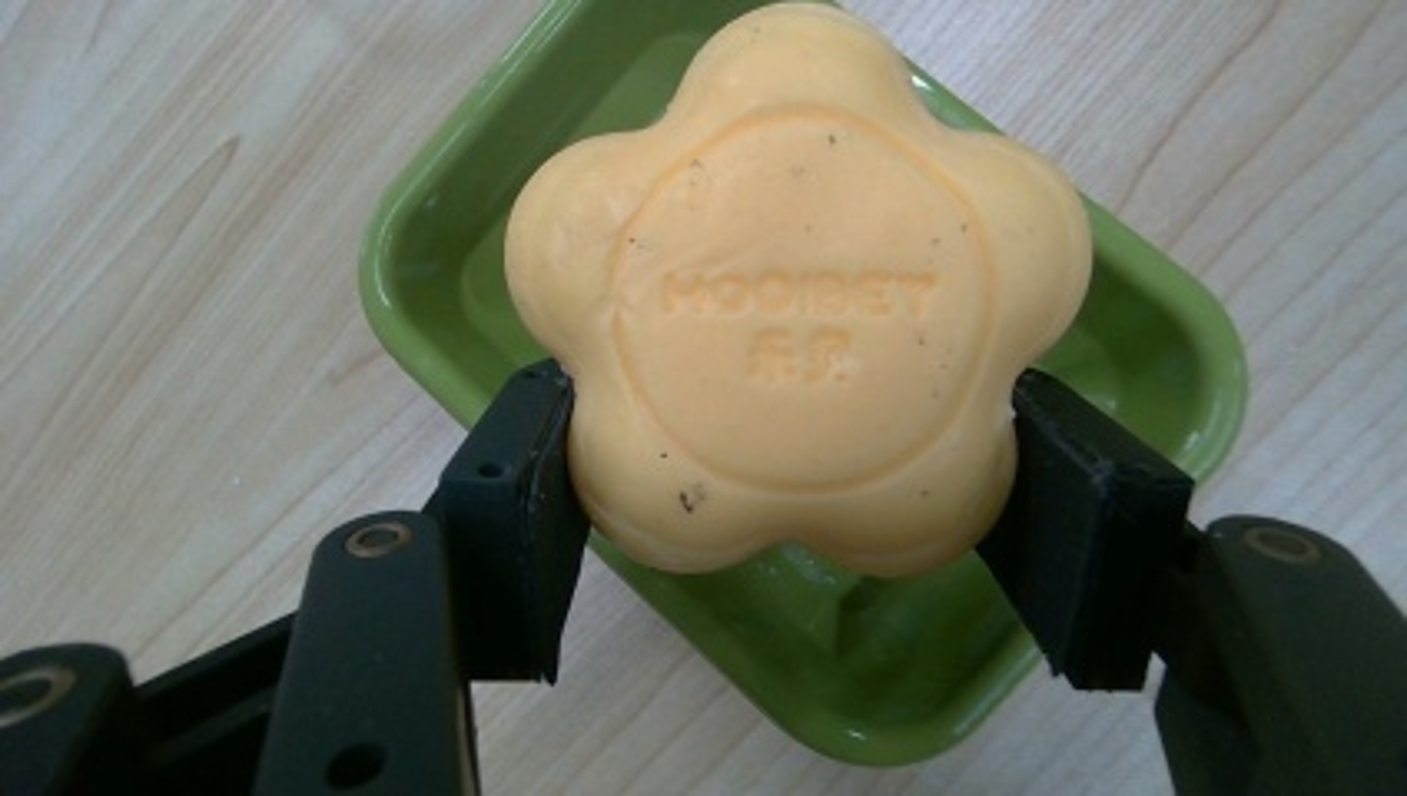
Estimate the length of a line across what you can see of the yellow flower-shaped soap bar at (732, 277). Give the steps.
Actual size: about 5.3 cm
Opposite edges: (566, 150), (1006, 487)
Apparent size = sqrt((1006 - 566)^2 + (487 - 150)^2) = 554 px
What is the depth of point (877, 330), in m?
0.06
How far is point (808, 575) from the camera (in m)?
0.13
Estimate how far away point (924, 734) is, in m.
0.11
